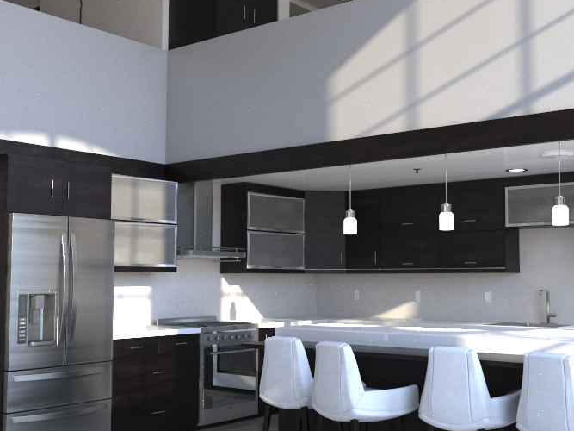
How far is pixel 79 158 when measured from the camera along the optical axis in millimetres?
6625

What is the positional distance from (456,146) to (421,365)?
1565mm

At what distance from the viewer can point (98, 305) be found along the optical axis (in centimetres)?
591

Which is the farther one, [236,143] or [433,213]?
[433,213]

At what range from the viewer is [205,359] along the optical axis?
265 inches

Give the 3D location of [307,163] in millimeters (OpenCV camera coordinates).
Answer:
(169, -420, 6178)

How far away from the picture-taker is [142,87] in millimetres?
7204

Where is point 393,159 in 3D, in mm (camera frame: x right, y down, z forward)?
(796, -420, 5659)

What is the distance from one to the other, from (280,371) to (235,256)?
103 inches

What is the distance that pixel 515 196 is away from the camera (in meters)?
7.11

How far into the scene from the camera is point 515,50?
509 centimetres

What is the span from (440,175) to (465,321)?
1.56 metres

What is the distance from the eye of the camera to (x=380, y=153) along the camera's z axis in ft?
18.8

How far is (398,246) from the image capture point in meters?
7.93

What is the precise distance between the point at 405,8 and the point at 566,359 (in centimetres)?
310

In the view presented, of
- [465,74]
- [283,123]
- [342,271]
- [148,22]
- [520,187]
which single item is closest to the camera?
[465,74]

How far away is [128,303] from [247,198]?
1.59 metres

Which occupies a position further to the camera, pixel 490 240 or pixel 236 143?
pixel 490 240

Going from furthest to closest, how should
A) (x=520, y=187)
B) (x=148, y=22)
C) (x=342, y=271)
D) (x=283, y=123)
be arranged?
(x=342, y=271)
(x=148, y=22)
(x=520, y=187)
(x=283, y=123)

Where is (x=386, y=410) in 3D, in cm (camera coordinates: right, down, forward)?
(57, 111, 429)

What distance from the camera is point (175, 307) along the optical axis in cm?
739

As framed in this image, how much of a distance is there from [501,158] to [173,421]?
3.48 metres

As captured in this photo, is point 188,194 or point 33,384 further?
point 188,194
